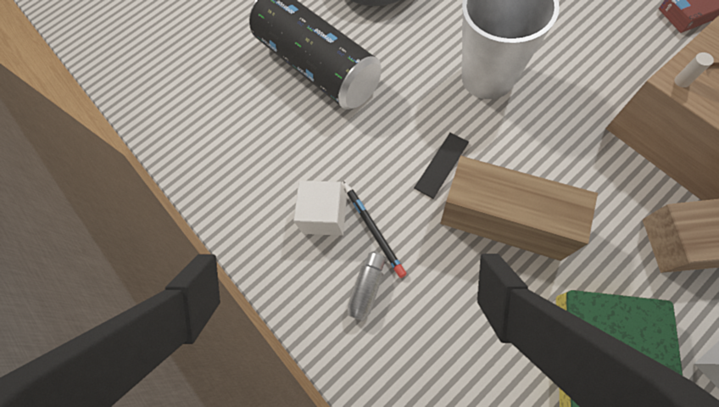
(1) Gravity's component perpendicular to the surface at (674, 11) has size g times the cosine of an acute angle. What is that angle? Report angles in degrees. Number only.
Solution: 90
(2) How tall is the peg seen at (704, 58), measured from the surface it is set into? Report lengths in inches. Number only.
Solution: 1
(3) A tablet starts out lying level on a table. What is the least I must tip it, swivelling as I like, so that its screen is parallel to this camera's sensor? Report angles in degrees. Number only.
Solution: 22
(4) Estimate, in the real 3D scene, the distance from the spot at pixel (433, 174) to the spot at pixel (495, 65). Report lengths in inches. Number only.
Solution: 4
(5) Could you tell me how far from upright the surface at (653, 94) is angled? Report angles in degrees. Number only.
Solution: 0
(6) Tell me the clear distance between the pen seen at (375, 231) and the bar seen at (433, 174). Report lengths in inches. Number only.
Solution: 2
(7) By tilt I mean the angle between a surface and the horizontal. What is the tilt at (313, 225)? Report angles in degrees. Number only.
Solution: 88
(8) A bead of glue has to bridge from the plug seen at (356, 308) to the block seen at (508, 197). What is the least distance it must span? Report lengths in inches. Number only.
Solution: 2
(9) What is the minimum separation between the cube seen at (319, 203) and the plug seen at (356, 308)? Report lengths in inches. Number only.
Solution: 1
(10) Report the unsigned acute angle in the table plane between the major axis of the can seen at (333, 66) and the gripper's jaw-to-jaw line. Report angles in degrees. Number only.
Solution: 45
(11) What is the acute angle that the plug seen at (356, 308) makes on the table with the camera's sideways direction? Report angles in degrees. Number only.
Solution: 70
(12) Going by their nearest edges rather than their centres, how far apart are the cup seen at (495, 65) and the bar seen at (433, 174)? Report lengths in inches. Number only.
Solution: 2
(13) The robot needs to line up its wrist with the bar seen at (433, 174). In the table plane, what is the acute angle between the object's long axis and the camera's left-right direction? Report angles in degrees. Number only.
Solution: 57
